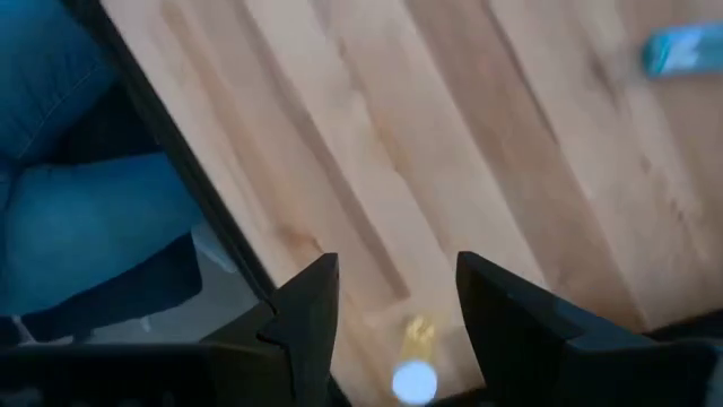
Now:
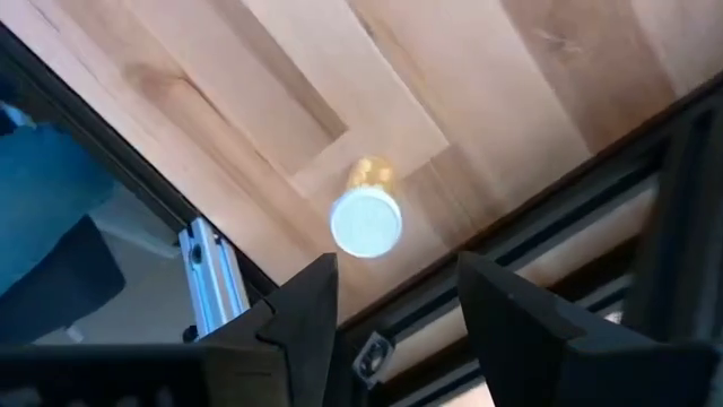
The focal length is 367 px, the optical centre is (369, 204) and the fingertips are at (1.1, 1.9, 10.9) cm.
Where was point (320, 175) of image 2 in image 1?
[386, 319]
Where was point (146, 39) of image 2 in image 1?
[296, 213]
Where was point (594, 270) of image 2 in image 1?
out of view
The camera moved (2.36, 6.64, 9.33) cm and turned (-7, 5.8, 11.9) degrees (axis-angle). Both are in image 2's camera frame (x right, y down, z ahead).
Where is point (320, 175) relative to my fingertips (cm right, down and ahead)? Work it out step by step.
Same point in image 1: (386, 319)
Lens distortion: small
With the camera's turn undone = (386, 319) rotated by (7, -5.8, -11.9) degrees = (367, 269)
Disparity in y = 269 − 175 = 94 px
Pixels from centre = 269 − 204 = 65 px
Depth = (focal length × move down − pixels from centre × move ahead) / disparity = (367 × 6.64 − 65 × 9.33) / 94 = (2436.88 − 606.45) / 94 = 1830.43 / 94 = 19.5 cm
Right of the camera = (x − centre x) × depth / focal length = (320 − 369) × 19.5 / 367 = -2.6 cm
Down from the camera = (y − centre y) × depth / focal length = (175 − 204) × 19.5 / 367 = -1.5 cm
From the fingertips = (right, down, depth) − fingertips = (-2.6, -1.5, 19.5) − (1.1, 1.9, 10.9) = (-3.7, -3.4, 8.6) cm
Is that point where the fingertips would close? no
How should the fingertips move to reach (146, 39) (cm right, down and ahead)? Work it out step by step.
Same point in image 1: (296, 213)
Lens distortion: small
With the camera's turn undone = (296, 213) rotated by (7, -5.8, -11.9) degrees = (255, 187)
Disparity in y = 187 − 39 = 148 px
Pixels from centre = 187 − 204 = -17 px
Depth = (focal length × move down − pixels from centre × move ahead) / disparity = (367 × 6.64 − (-17) × 9.33) / 148 = (2436.88 − (-158.61)) / 148 = 2595.49 / 148 = 17.5 cm
Right of the camera ≈ -10.8 cm
Down from the camera ≈ -8.1 cm
From the fingertips = (right, down, depth) − fingertips = (-10.8, -8.1, 17.5) − (1.1, 1.9, 10.9) = (-11.9, -10.0, 6.6) cm
Is that point where the fingertips would close? no
